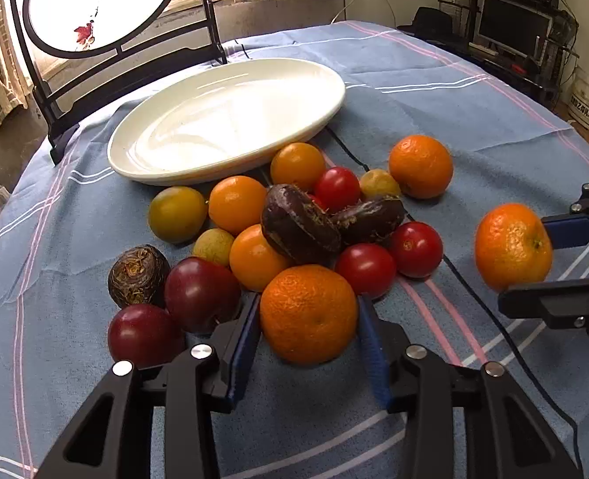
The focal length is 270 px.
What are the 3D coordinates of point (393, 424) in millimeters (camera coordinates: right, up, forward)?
(42, -82, 93)

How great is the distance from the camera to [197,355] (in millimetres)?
76

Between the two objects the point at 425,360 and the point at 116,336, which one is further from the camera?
the point at 116,336

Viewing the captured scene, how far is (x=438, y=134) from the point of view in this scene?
22.3 centimetres

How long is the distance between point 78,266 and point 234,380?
188 millimetres

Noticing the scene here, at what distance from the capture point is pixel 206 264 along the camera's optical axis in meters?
0.127

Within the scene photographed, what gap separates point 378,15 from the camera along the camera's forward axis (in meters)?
0.923

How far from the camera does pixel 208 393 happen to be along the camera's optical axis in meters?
0.065

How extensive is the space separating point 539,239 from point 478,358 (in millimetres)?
67

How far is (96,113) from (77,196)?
298 millimetres

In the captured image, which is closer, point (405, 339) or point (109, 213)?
point (405, 339)

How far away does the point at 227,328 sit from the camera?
97 millimetres

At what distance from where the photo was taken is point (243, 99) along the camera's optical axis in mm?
291

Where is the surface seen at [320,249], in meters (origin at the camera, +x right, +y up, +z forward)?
(0.011, -0.004, 0.112)

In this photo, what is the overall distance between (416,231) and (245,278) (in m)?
0.090

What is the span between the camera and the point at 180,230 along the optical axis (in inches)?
6.31

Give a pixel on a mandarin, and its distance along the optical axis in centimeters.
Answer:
(309, 314), 10.1 centimeters

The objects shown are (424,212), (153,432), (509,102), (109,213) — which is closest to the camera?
(153,432)
